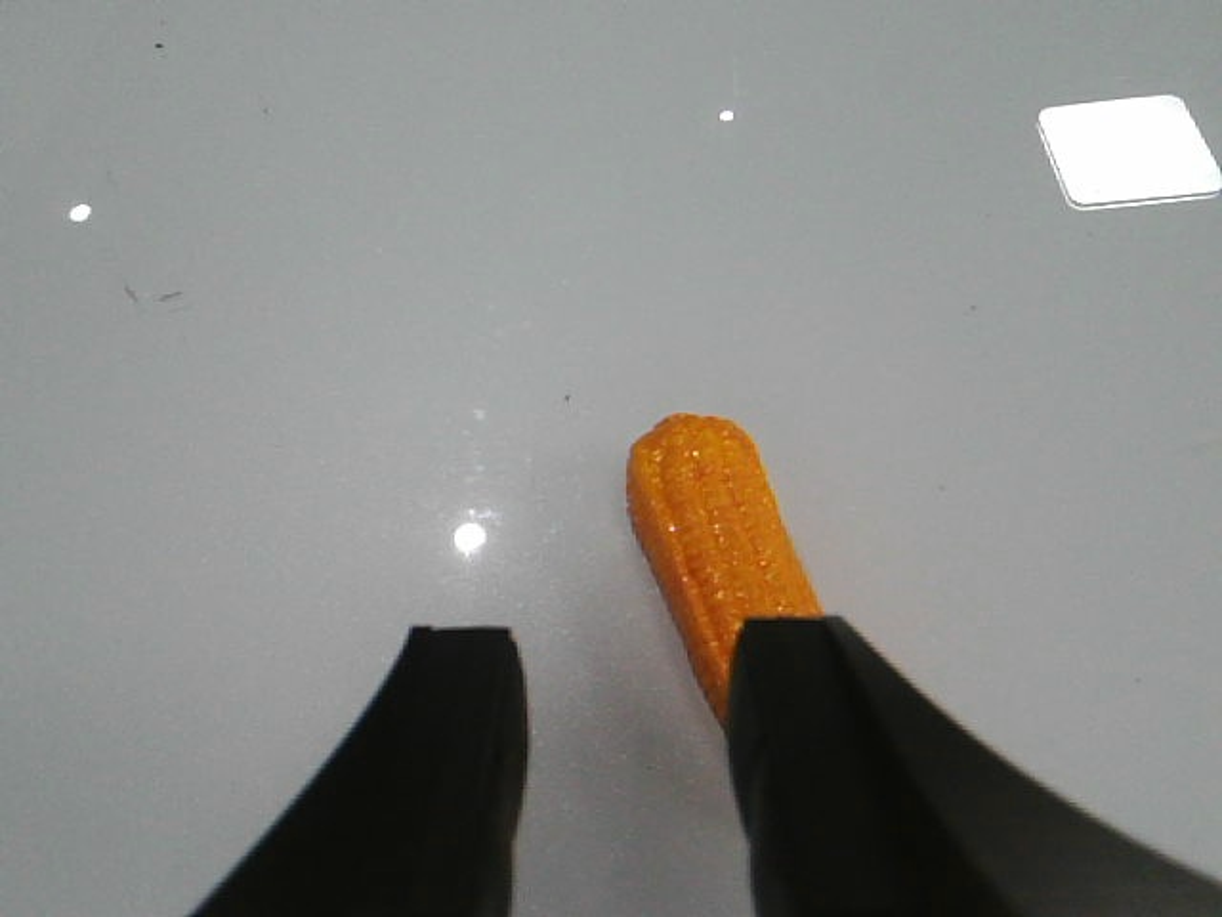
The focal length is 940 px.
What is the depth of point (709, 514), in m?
0.29
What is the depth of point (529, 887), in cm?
27.3
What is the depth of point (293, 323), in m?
0.41
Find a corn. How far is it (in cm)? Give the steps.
Position in the image: (701, 505)
Endpoints: (660, 583), (786, 532)
Size in pixels = √((786 − 660)² + (583 − 532)²) = 136 px
Actual size ≈ 4.2 cm
Depth = focal length × actual size ÷ size in pixels = 940 × 4.2 ÷ 136 = 29.0 cm
